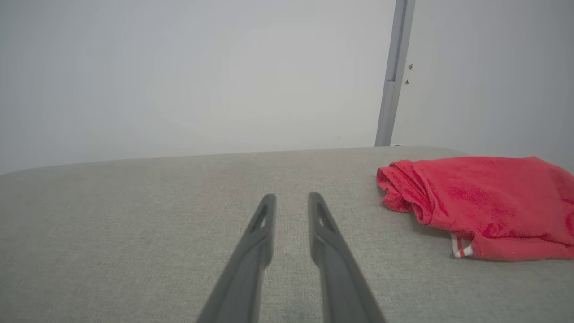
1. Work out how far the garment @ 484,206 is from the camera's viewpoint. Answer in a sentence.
Measured from the camera, the garment @ 484,206 is 23.9 cm away.
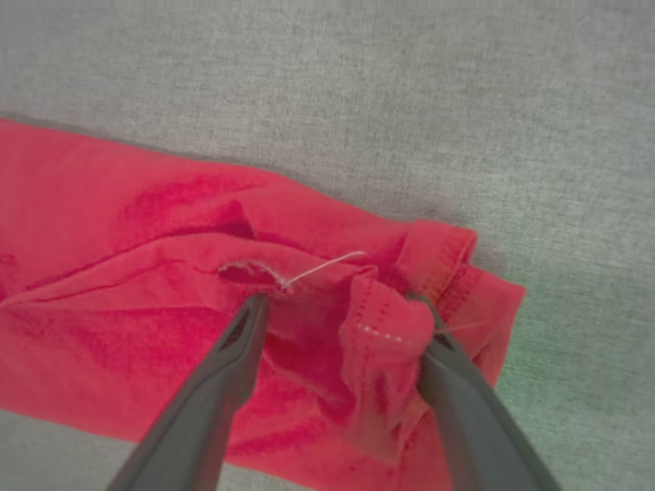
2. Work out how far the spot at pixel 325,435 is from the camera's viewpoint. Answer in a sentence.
Measured from the camera, the spot at pixel 325,435 is 12.6 cm away.
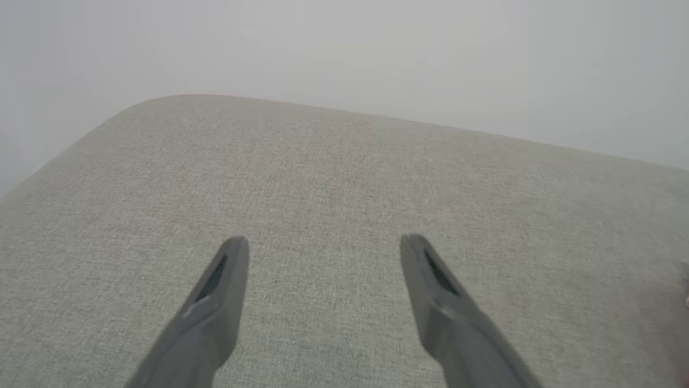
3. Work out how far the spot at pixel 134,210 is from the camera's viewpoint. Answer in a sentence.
Measured from the camera, the spot at pixel 134,210 is 26.6 cm away.
